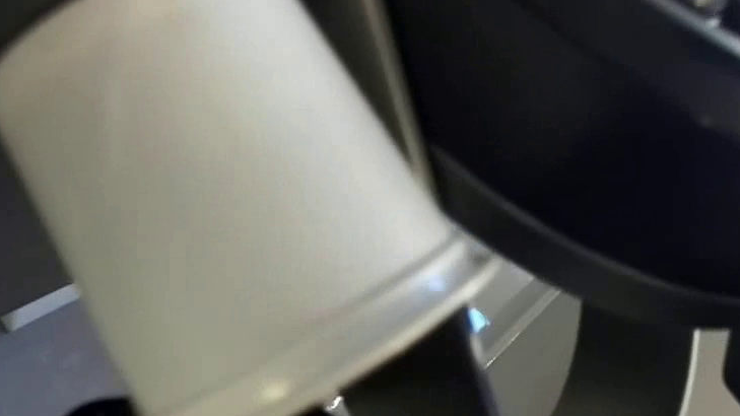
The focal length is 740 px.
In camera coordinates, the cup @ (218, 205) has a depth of 3 in.
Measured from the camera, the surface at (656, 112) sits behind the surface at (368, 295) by 1 in.
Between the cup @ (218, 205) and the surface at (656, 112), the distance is 2 in.
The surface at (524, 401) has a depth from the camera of 26 in.
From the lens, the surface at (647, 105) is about 4 in away.
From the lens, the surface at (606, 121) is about 4 in away.
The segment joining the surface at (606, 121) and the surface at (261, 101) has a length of 2 in.
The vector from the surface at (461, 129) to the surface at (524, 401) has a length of 23 in.
